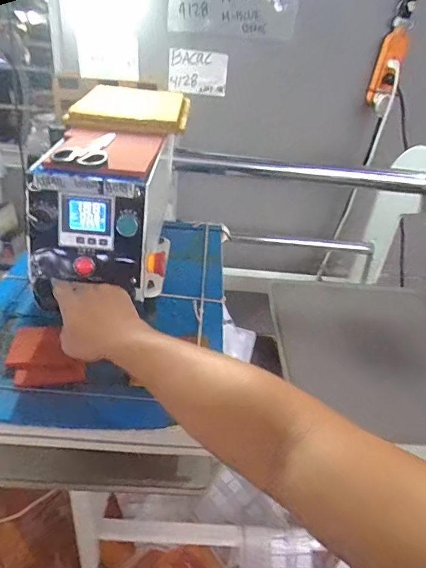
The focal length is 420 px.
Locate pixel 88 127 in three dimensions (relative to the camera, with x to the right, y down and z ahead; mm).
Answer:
(-210, -263, 707)

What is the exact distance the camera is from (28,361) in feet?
1.93

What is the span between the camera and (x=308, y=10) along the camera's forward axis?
131.5 centimetres

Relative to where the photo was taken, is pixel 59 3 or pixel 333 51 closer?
pixel 59 3

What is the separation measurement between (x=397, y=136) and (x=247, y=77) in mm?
862

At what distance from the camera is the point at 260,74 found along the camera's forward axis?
1.67 metres

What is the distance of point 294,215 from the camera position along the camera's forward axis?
1.45m

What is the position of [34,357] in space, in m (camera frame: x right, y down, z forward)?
(-0.250, 0.103, 0.587)

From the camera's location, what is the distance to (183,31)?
3.481 feet

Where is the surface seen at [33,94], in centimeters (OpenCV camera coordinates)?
(-71.5, -75.5, 167.0)

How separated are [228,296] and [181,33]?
27.89 inches

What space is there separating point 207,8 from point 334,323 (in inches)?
33.16

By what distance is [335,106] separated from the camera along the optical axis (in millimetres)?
1361

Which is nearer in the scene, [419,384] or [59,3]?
[419,384]

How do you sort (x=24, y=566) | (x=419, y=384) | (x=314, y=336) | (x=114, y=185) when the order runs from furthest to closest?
(x=24, y=566) > (x=314, y=336) > (x=419, y=384) > (x=114, y=185)

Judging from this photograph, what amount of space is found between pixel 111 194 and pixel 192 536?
1208 millimetres

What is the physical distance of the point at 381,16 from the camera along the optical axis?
1.06 metres

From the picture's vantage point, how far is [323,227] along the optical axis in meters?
1.38

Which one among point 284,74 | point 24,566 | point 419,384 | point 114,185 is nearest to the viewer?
point 114,185

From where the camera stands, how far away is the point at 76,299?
500mm

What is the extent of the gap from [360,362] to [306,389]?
139 mm

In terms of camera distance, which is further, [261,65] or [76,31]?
[261,65]

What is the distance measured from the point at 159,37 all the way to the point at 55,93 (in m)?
0.34
